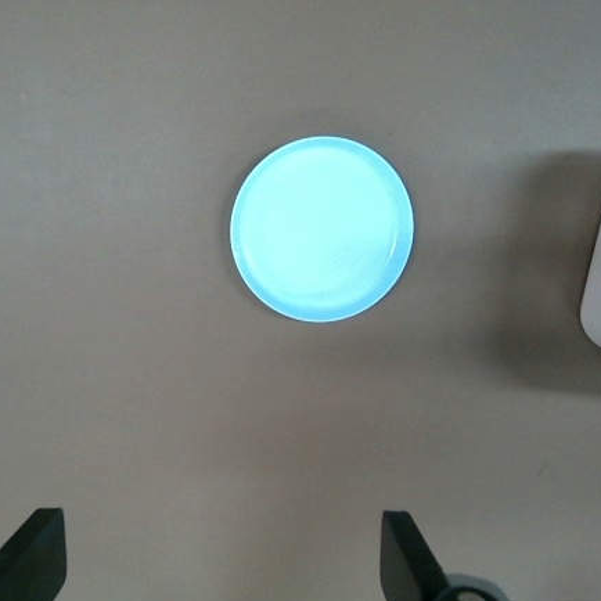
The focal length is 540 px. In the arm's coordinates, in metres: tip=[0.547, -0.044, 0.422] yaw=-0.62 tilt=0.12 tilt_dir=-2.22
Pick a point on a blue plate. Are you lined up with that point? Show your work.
Blue plate: at (321, 220)
Spot straight below the gripper: (248, 314)
Gap right in the picture ~ 0.078 m
Gap up in the picture ~ 0.099 m
Picture right, in the arm's axes = (cos(yaw), sin(yaw)) = (cos(-0.62), sin(-0.62)) = (0.814, -0.581)
Picture up, in the arm's axes = (-sin(yaw), cos(yaw)) = (0.581, 0.814)
Move = gap right * picture right + gap up * picture up = 0.078 * (0.814, -0.581) + 0.099 * (0.581, 0.814) = (0.121, 0.035) m
New position = tip + move = (0.547, -0.044) + (0.121, 0.035) = (0.668, -0.009) m
Distance to move = sqrt(0.121**2 + 0.035**2) = 0.126 m
Lined up (within 0.02 m)? 0.126 >= 0.02, so no
